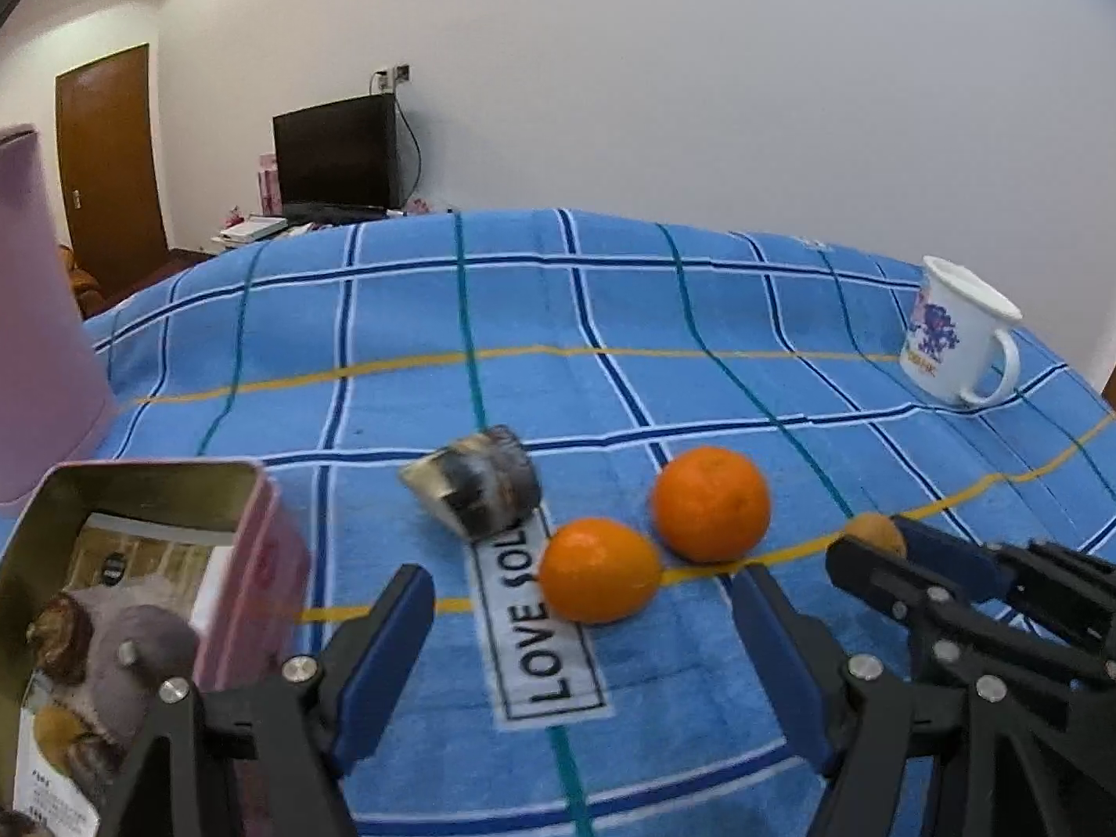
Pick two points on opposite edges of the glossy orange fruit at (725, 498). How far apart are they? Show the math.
Physical span ≈ 4.6 cm
Opposite edges: (657, 532), (764, 479)
Span in pixels = √((764 - 657)² + (532 - 479)²) = 119 px
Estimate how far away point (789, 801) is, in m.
0.11
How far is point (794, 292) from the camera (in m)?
0.35
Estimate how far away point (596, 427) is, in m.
0.24
